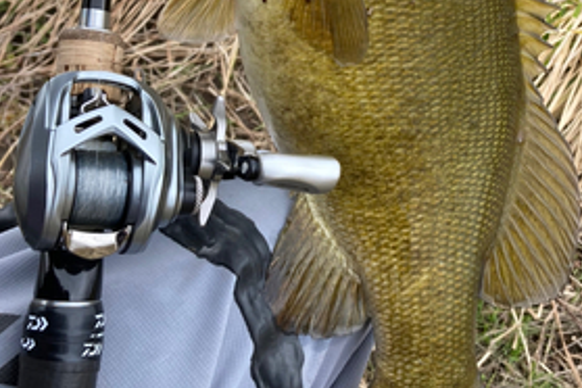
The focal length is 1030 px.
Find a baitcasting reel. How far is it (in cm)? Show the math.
Location: (132, 167)
Edge pixels: (19, 167), (336, 163)
Size in the image = √((336 − 19)² + (167 − 163)²) = 317 px
Actual size ≈ 11.5 cm
Distance from the camera = focal length × actual size / size in the image = 1030 × 11.5 / 317 = 37.4 cm
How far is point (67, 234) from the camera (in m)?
0.370
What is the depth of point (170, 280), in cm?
46.0
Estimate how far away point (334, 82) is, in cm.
45.5
